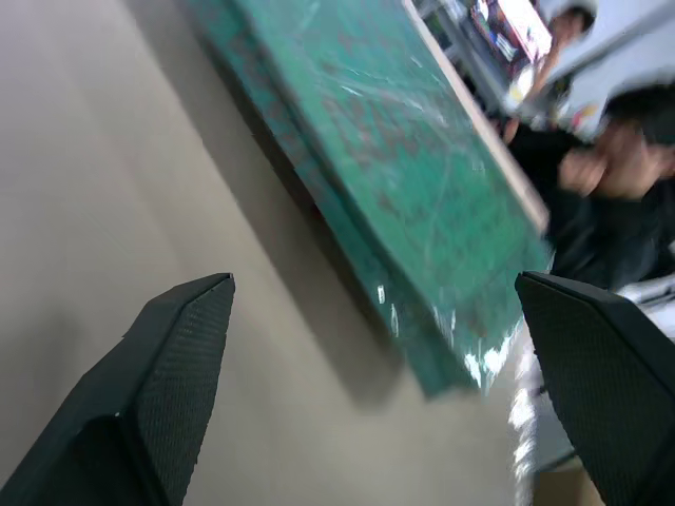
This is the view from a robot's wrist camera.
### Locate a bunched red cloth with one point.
Can't see any bunched red cloth

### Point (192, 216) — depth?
146 millimetres

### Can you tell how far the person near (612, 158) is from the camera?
900 millimetres

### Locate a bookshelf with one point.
No bookshelf in view

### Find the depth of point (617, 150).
892 millimetres

